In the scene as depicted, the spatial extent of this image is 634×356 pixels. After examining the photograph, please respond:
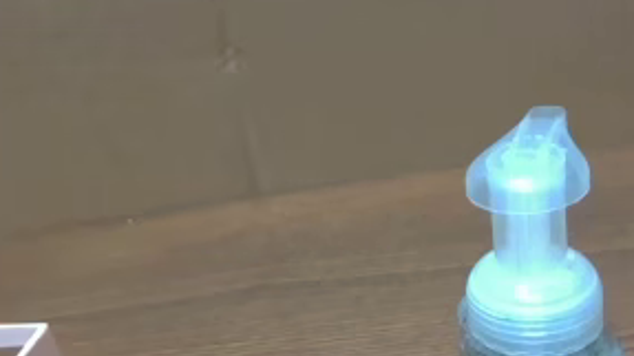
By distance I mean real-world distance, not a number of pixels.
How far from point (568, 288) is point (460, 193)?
0.365 meters

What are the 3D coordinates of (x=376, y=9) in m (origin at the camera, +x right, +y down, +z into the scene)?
(0.046, -0.130, 0.571)

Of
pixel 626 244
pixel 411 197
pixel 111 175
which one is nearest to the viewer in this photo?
pixel 626 244

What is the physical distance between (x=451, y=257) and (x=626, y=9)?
24.3 cm

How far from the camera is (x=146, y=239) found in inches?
23.86

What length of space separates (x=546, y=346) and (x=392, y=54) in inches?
15.61

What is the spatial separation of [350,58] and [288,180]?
4.69 inches

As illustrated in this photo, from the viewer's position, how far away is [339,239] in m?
0.544

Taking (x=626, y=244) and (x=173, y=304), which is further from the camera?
(x=173, y=304)

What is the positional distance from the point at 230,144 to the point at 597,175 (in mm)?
297

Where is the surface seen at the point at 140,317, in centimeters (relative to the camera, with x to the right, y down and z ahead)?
(-12.4, 9.8, 49.2)

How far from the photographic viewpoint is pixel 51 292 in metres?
0.548

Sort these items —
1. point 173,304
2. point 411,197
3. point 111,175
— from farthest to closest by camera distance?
point 111,175, point 411,197, point 173,304

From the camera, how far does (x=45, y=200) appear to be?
0.648 m

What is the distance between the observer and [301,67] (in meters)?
0.591

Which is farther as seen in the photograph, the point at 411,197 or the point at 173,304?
the point at 411,197

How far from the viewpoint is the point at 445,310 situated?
1.431 ft

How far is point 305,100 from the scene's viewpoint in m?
0.602

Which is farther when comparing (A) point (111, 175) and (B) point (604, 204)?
(A) point (111, 175)

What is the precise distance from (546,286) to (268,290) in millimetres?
300

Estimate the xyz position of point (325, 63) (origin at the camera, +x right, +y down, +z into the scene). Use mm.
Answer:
(6, -92, 589)

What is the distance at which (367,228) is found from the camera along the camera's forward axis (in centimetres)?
55.1

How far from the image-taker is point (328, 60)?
0.588 metres
